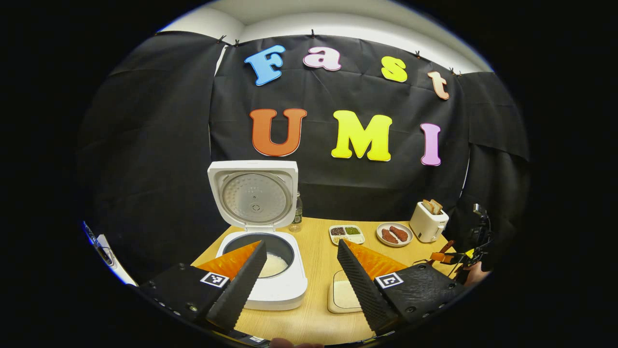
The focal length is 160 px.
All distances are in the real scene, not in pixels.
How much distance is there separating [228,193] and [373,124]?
812mm

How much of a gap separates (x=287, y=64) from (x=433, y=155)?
1103 millimetres

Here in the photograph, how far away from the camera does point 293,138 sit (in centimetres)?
84.1

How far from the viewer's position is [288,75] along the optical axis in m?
0.742

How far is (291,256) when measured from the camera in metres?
0.370

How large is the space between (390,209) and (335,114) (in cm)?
74.1

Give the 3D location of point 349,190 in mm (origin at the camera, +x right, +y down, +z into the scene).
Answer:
(245, 100, 868)

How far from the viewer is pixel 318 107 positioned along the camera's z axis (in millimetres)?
790

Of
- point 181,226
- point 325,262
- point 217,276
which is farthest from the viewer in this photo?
point 181,226

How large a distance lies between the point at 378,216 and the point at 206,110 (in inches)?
51.97

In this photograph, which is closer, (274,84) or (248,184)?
(248,184)

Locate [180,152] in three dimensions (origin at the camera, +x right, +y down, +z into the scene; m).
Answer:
(-0.687, -0.145, 0.618)

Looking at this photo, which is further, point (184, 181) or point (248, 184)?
point (184, 181)

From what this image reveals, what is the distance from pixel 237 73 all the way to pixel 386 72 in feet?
3.163

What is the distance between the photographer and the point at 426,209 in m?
0.585

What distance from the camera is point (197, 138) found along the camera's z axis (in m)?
0.707

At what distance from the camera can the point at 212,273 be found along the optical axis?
6.5cm

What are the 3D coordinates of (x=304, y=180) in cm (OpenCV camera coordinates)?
(-1.8, 2.9, 88.0)

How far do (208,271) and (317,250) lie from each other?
0.575 m

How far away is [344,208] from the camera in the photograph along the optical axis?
896 mm

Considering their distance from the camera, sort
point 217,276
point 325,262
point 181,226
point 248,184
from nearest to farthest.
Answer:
1. point 217,276
2. point 248,184
3. point 325,262
4. point 181,226

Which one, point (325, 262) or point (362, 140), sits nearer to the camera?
point (325, 262)

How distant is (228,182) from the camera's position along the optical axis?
0.374 metres
